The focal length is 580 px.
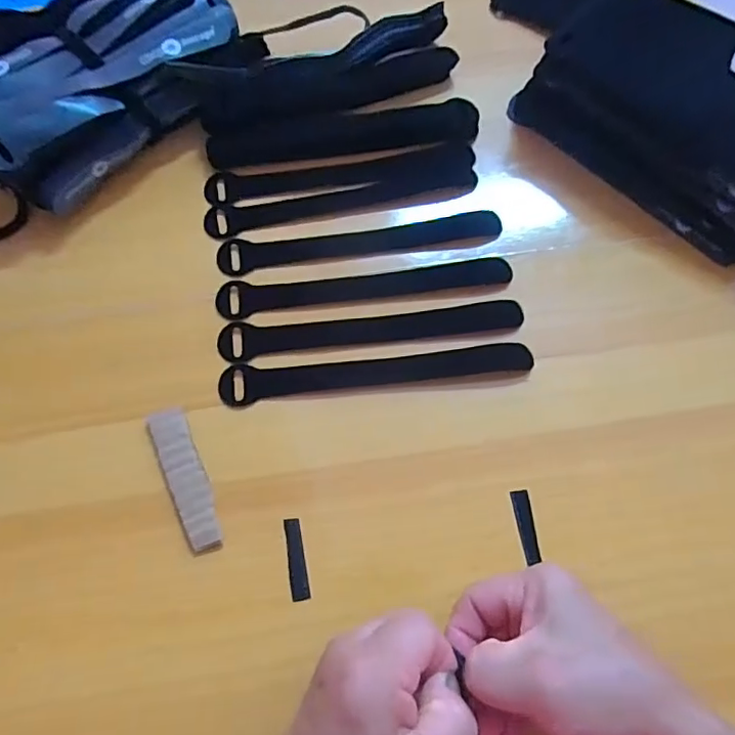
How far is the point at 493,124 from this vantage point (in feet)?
1.47

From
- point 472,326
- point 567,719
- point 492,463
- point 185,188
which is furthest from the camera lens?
point 185,188

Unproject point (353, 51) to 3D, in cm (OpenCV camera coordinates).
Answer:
(-1.1, -24.3, 44.4)

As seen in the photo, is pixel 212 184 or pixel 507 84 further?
pixel 507 84

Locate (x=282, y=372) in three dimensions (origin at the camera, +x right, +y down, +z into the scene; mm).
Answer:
(-55, 3, 371)

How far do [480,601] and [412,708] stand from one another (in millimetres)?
66

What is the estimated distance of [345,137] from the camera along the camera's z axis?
1.450 ft

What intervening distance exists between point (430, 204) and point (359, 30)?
0.15 m

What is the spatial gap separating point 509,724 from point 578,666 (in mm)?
58

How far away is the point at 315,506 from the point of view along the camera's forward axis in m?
0.34

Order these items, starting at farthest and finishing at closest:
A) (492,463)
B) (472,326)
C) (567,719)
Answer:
(472,326) → (492,463) → (567,719)

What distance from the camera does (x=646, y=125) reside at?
15.67 inches

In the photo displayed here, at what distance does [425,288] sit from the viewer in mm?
404

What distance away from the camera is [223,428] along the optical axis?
0.35 m

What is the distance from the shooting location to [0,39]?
1.415 ft

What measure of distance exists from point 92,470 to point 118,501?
0.95 inches

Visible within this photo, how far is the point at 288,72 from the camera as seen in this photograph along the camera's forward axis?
438mm

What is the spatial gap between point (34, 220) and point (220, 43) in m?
0.18

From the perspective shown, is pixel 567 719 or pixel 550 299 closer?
pixel 567 719

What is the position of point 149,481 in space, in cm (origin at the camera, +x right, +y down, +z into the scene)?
(-12.8, 6.7, 33.9)

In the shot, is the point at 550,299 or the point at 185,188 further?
the point at 185,188

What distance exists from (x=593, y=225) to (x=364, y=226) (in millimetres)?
163

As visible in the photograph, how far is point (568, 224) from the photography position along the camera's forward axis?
16.15 inches
